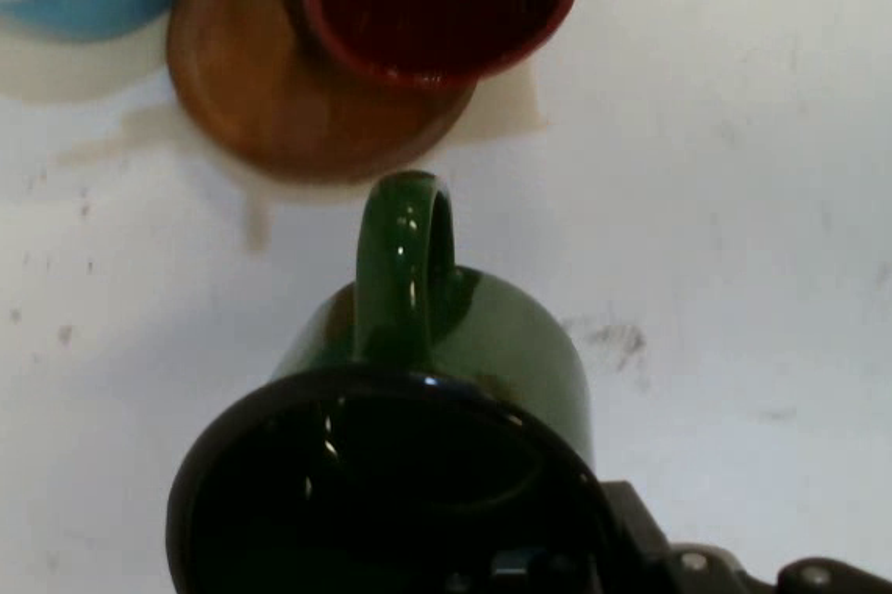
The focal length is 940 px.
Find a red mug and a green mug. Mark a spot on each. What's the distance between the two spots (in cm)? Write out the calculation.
Red mug: at (406, 42), depth ≈ 37.8 cm
Green mug: at (388, 457), depth ≈ 22.3 cm
Gap in the image plane ≈ 15.2 cm
Depth gap = 37.8 − 22.3 = 15.5 cm
Total distance = √(gap in the image plane² + depth gap²) = √(15.2² + 15.5²) = 21.7 cm
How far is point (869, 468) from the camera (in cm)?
34.8
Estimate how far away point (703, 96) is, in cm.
40.3
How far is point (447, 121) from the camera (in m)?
0.414
